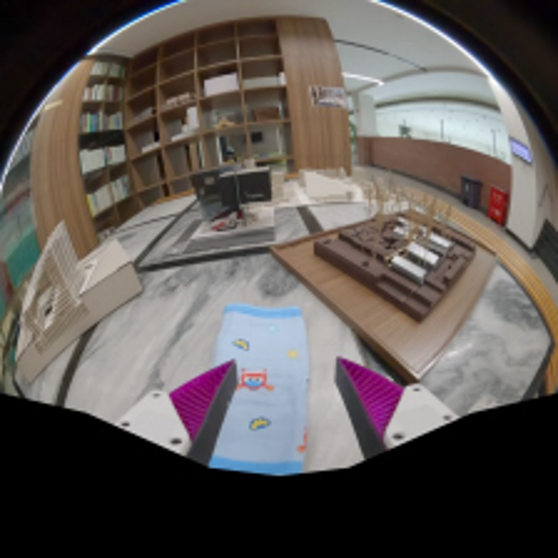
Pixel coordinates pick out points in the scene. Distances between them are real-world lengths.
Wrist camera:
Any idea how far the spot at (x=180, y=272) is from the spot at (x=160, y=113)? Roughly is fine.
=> Just about 2741 mm.
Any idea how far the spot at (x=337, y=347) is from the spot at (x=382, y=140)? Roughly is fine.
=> Just about 6806 mm.
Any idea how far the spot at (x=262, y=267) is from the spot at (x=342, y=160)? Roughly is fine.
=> Just about 2531 mm.
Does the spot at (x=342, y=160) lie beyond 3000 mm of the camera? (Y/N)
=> N.
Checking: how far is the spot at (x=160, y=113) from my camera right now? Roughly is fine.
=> I'd say 1803 mm.
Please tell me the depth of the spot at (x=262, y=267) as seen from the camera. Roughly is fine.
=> Looks like 506 mm.
